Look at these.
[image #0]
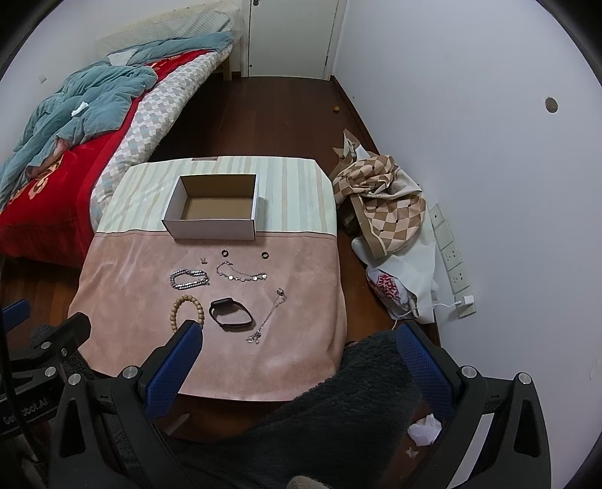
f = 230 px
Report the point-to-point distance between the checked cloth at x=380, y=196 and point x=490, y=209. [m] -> Around 0.424 metres
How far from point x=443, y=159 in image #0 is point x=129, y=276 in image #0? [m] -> Around 1.030 metres
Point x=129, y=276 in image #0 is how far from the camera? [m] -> Around 0.379 metres
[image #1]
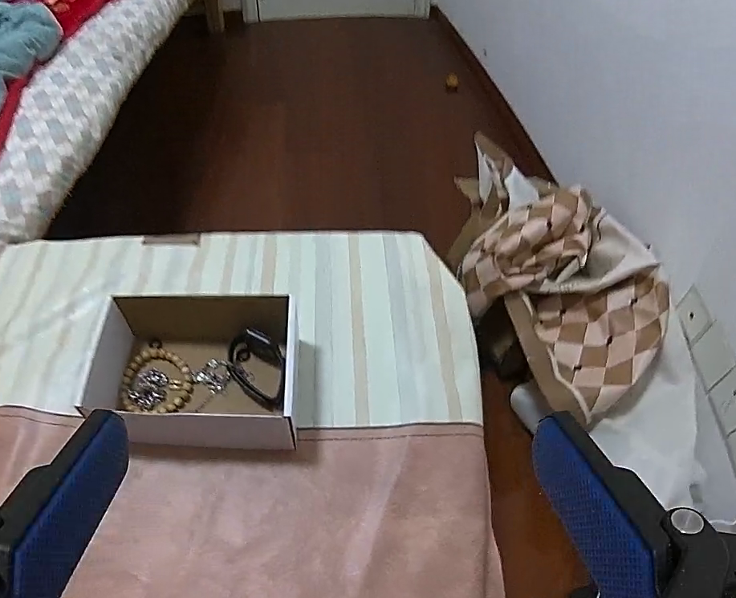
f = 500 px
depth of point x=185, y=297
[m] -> Around 0.418 metres
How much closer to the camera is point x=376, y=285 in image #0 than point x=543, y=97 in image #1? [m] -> 0.461 metres
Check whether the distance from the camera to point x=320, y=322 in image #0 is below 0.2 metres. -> No
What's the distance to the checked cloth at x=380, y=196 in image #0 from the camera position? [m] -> Around 0.830 metres
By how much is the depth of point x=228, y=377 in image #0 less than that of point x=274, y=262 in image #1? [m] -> 0.211 metres
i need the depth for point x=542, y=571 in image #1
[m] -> Around 0.717 metres
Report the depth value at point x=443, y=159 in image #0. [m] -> Around 0.700 metres
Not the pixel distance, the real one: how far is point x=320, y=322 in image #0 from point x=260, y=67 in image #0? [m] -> Around 2.451 metres
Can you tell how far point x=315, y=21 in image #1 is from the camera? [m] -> Around 2.102 metres
